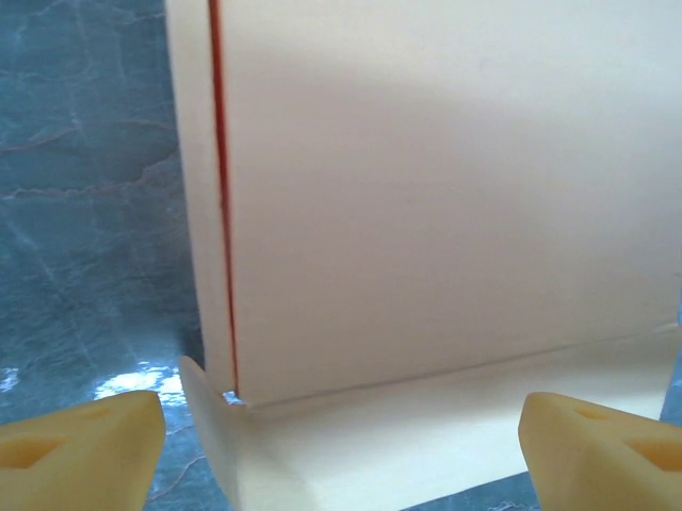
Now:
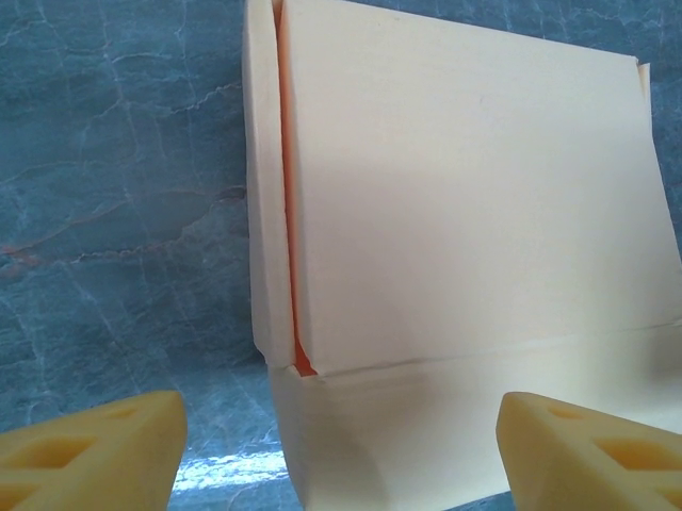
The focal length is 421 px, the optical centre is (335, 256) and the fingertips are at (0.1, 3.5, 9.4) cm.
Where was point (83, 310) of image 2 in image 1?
[20, 255]
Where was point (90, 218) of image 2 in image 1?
[27, 146]
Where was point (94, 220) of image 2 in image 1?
[33, 149]
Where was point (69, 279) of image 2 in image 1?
[3, 218]
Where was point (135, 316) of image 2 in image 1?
[83, 267]
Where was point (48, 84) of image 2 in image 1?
out of view
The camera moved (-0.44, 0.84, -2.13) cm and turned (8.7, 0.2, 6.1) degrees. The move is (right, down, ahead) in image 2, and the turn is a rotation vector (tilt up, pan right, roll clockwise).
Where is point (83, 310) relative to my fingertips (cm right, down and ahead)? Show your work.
Match in image 1: (20, 255)
Lens distortion: small
Without the rotation = (20, 255) rotated by (-8.7, -0.2, -6.1) degrees = (17, 354)
Shift in x = 17 - 83 = -66 px
Pixels from centre = 17 - 335 = -318 px
Depth = (focal length · move right - pixels from centre · move ahead) / shift = (421 · (-0.44) - (-318) · (-2.13)) / (-66) = (-185.24 - 677.34) / (-66) = -862.58 / (-66) = 13.1 cm
Right of the camera = (x - centre x) · depth / focal length = (83 - 335) · 13.1 / 421 = -7.8 cm
Down from the camera = (y - centre y) · depth / focal length = (310 - 256) · 13.1 / 421 = 1.7 cm
Offset = (right, down, depth) - fingertips = (-7.8, 1.7, 13.1) - (0.1, 3.5, 9.4) = (-7.9, -1.8, 3.7) cm
Between the fingers? no
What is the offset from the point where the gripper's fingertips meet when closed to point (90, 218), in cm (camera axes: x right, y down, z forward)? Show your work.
Match in image 1: (27, 146)
Lens distortion: small
Without the rotation = (27, 146) rotated by (-8.7, -0.2, -6.1) degrees = (25, 244)
Shift in x = 25 - 90 = -65 px
Pixels from centre = 25 - 335 = -310 px
Depth = (focal length · move right - pixels from centre · move ahead) / shift = (421 · (-0.44) - (-310) · (-2.13)) / (-65) = (-185.24 - 660.3) / (-65) = -845.54 / (-65) = 13.0 cm
Right of the camera = (x - centre x) · depth / focal length = (90 - 335) · 13.0 / 421 = -7.6 cm
Down from the camera = (y - centre y) · depth / focal length = (218 - 256) · 13.0 / 421 = -1.2 cm
Offset = (right, down, depth) - fingertips = (-7.6, -1.2, 13.0) - (0.1, 3.5, 9.4) = (-7.7, -4.7, 3.6) cm
Between the fingers? no
